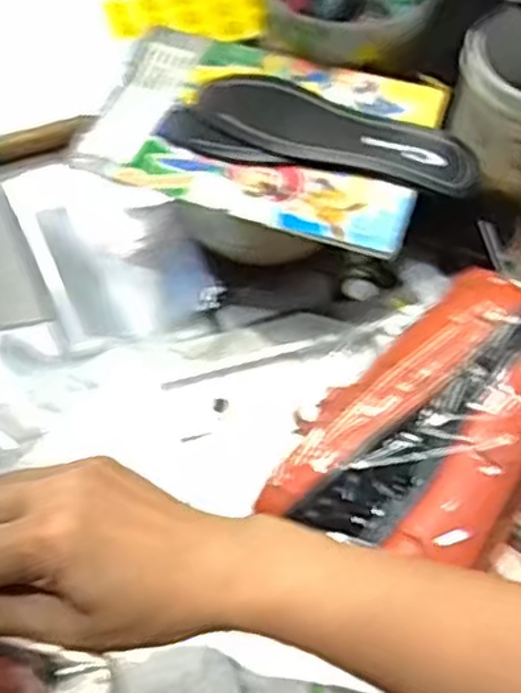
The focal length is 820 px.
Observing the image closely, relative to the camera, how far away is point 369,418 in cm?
50.8

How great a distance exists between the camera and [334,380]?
0.609 metres

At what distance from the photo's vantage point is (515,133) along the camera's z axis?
633 millimetres

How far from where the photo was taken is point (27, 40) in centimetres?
83.3

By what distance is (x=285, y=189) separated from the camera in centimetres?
61.3

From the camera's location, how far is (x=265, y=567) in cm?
30.0

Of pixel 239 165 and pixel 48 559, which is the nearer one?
pixel 48 559

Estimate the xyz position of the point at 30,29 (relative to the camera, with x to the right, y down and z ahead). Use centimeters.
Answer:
(-23.1, -31.8, 84.0)

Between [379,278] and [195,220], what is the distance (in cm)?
16.0

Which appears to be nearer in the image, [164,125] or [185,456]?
[185,456]

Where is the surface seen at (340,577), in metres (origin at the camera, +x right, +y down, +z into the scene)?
(0.030, 0.087, 0.304)

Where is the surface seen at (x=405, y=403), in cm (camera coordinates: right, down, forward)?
(9.0, 3.6, 51.2)

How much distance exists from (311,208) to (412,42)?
17.6cm

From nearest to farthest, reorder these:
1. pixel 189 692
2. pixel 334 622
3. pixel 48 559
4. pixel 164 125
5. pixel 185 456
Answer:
pixel 48 559 → pixel 334 622 → pixel 189 692 → pixel 185 456 → pixel 164 125

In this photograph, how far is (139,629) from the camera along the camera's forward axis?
27.9cm

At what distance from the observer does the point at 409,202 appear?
607mm

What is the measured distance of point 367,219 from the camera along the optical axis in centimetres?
59.4

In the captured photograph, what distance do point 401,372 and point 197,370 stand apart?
0.173 metres

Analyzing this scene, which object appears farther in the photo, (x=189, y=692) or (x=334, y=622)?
(x=189, y=692)

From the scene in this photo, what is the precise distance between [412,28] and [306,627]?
20.22 inches

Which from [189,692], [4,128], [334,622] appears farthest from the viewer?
[4,128]

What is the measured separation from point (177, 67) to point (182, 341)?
0.225 meters

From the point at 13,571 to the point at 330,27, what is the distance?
1.668 feet
